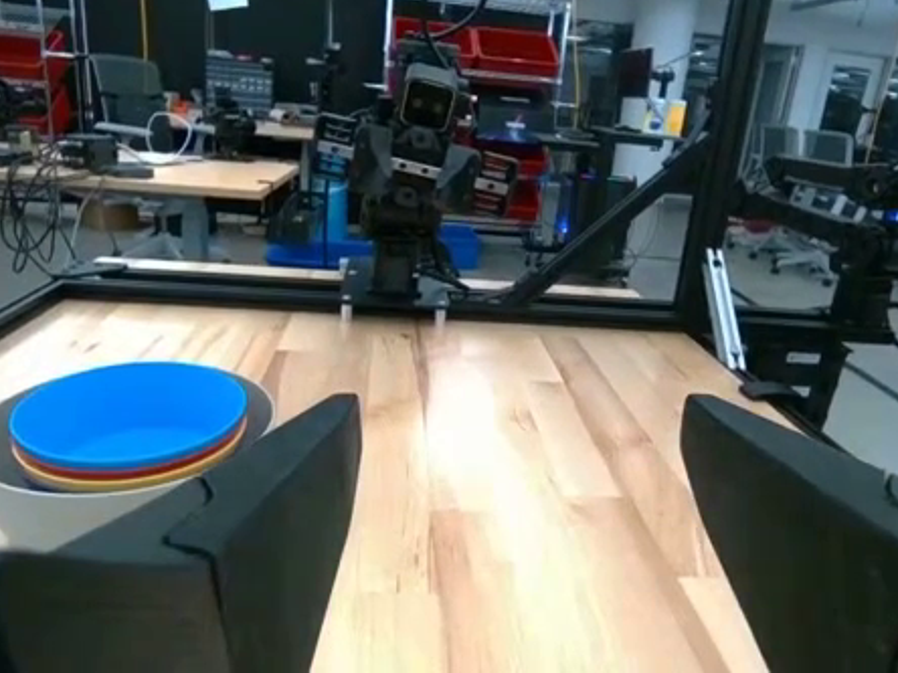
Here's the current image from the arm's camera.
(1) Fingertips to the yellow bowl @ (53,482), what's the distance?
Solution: About 30.7cm.
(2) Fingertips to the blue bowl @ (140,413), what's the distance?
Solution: About 39.4cm.
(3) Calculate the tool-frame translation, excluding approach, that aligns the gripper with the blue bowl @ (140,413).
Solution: 22.6cm to the left / 15.1cm down.
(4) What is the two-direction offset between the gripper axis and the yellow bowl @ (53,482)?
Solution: 21.5cm to the left / 13.1cm down.
